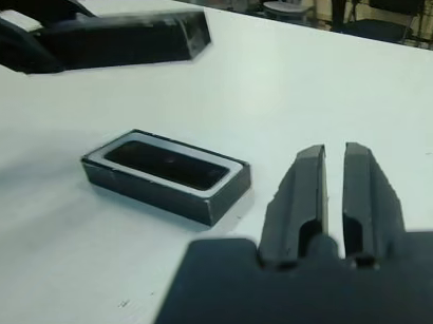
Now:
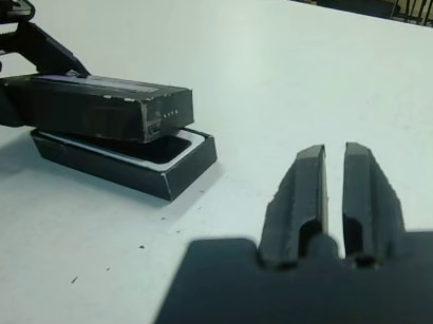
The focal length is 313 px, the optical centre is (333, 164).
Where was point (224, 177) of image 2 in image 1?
[257, 204]
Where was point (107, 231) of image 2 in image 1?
[155, 255]
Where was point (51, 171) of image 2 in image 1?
[99, 196]
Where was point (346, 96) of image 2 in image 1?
[369, 123]
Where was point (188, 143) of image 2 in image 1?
[226, 170]
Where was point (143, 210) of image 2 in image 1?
[186, 234]
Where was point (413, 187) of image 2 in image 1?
out of view
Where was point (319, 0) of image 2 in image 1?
[333, 24]
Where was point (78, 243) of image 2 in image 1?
[129, 266]
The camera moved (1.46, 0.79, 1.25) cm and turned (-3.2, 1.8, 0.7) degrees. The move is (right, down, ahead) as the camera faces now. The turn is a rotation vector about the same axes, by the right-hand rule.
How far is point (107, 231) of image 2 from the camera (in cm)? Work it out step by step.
Same point in image 1: (155, 255)
Lens distortion: small
With the camera's turn undone = (155, 255) rotated by (3.2, -1.8, -0.7) degrees = (146, 240)
Disparity in x = 146 - 107 = 39 px
Pixels from centre = 146 - 333 = -187 px
Depth = (focal length * move right - pixels from centre * move ahead) / disparity = (313 * 1.46 - (-187) * 1.25) / 39 = (456.98 - (-233.75)) / 39 = 690.73 / 39 = 17.7 cm
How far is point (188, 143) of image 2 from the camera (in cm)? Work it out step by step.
Same point in image 1: (226, 170)
Lens distortion: small
With the camera's turn undone = (226, 170) rotated by (3.2, -1.8, -0.7) degrees = (215, 154)
Disparity in x = 215 - 188 = 27 px
Pixels from centre = 215 - 333 = -118 px
Depth = (focal length * move right - pixels from centre * move ahead) / disparity = (313 * 1.46 - (-118) * 1.25) / 27 = (456.98 - (-147.5)) / 27 = 604.48 / 27 = 22.4 cm
